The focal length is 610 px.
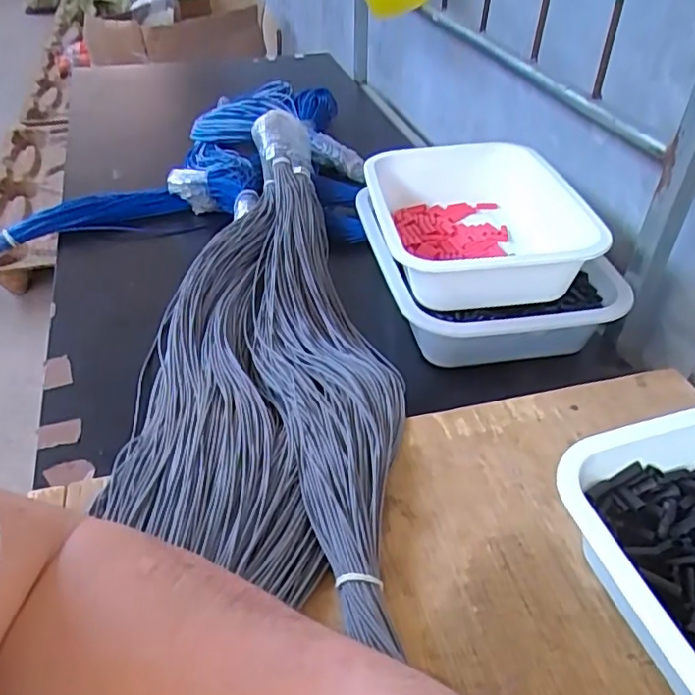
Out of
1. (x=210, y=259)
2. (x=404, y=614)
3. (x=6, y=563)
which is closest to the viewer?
(x=6, y=563)

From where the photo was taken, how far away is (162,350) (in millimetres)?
623

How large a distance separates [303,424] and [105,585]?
22.0 centimetres

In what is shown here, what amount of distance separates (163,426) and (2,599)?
0.228 m

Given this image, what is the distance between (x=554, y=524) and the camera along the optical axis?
0.444m

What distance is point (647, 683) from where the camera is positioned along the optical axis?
360mm

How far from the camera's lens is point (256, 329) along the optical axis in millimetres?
633

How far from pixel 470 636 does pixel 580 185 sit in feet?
2.247

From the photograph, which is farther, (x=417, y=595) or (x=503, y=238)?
(x=503, y=238)

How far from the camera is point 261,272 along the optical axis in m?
0.726

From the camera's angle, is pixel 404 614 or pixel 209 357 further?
pixel 209 357

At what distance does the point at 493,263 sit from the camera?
21.63 inches

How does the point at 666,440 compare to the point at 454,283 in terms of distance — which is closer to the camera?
the point at 666,440

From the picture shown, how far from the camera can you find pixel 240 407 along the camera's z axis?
0.521 meters

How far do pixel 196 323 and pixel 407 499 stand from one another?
12.28 inches

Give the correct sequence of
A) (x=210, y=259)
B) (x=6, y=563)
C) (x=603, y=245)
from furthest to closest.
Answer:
(x=210, y=259), (x=603, y=245), (x=6, y=563)

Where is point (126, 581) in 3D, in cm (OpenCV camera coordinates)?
(-10.7, 11.4, 29.4)

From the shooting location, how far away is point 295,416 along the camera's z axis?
502 mm

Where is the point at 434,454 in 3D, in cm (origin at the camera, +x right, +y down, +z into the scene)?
(7.1, 8.8, 49.4)

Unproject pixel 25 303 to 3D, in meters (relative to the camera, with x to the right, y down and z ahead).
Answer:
(-0.915, -0.124, 1.720)

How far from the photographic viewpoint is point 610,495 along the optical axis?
0.406 metres

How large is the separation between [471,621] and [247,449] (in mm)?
199

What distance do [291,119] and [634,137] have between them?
1.498ft
